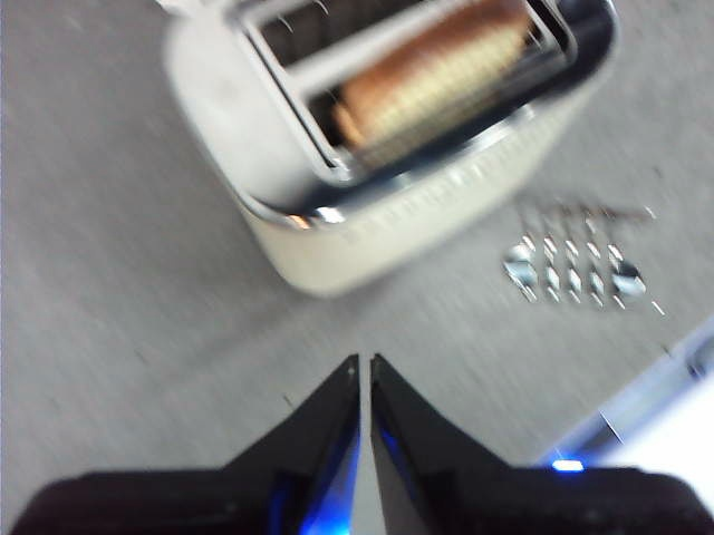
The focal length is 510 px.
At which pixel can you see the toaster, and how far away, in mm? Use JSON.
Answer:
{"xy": [383, 148], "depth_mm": 264}

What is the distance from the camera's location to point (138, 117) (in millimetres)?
476

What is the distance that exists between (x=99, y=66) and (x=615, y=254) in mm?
512

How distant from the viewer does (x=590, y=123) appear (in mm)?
483

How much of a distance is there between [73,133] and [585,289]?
48.3 centimetres

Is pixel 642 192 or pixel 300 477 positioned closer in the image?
pixel 300 477

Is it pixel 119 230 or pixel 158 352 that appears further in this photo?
pixel 119 230

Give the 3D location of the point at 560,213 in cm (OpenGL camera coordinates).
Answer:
(17.6, 5.0, -45.9)

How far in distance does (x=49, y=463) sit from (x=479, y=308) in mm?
365

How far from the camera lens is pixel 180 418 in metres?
0.41

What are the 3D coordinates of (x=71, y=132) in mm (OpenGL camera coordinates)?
(-272, 126, -471)

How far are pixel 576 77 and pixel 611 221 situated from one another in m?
0.21

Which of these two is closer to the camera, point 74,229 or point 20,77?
point 74,229

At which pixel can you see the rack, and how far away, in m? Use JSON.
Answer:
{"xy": [576, 261], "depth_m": 0.446}

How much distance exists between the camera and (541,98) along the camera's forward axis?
280 millimetres

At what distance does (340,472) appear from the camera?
97mm

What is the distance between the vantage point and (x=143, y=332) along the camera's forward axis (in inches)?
16.67

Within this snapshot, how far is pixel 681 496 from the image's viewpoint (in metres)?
0.05

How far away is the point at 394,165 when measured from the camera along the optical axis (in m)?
0.26
